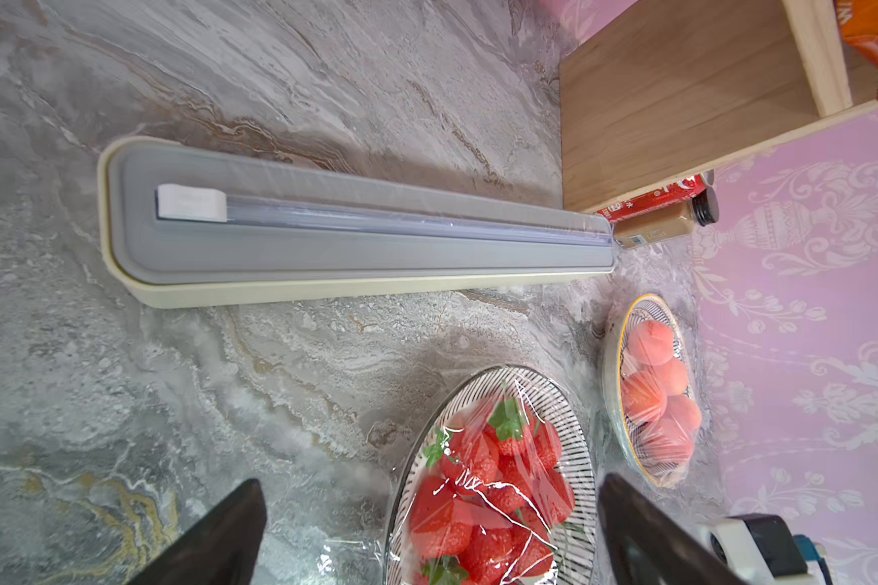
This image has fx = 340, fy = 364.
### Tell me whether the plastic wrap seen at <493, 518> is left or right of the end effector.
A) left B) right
B

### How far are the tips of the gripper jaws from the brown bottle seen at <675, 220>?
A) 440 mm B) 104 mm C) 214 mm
A

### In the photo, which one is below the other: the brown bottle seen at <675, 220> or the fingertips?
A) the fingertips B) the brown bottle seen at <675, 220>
A

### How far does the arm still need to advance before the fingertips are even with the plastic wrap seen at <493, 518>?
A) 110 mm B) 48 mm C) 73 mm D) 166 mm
C

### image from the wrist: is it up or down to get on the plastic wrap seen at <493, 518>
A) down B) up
A

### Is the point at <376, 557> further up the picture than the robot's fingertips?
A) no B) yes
A

